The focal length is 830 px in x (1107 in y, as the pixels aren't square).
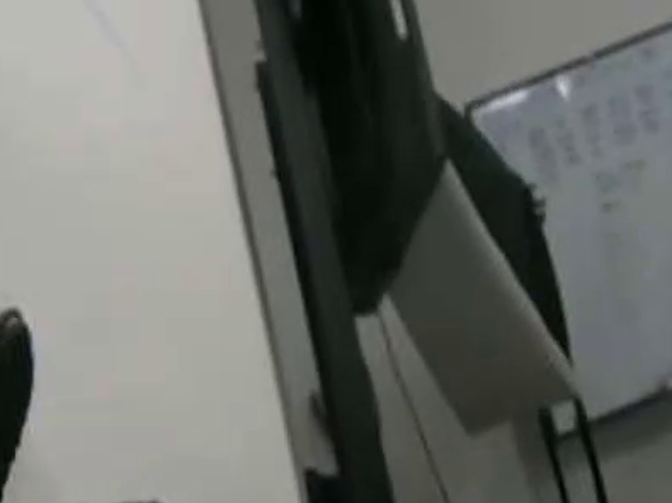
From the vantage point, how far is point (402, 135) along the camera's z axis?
0.96m

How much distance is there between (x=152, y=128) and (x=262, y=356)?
0.806ft

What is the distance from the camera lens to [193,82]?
99.4cm

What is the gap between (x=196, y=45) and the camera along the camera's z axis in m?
1.00

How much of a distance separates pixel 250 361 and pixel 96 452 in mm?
196

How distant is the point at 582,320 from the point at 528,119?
566mm

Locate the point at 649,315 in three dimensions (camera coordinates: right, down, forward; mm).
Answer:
(1093, 167, 2938)

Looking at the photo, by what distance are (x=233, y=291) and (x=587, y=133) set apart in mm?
2287

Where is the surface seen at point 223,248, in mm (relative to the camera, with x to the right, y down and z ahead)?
(-133, -2, 974)

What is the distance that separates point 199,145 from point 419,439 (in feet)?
6.86

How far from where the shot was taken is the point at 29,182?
38.38 inches

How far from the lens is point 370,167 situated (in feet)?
3.55

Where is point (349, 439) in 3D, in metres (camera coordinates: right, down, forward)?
(0.017, 0.185, 1.089)

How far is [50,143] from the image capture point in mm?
980

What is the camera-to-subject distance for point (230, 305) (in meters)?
0.97

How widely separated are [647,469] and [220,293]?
2.40 meters

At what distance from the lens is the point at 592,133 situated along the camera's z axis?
9.801 feet

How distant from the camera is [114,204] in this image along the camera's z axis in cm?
97.6
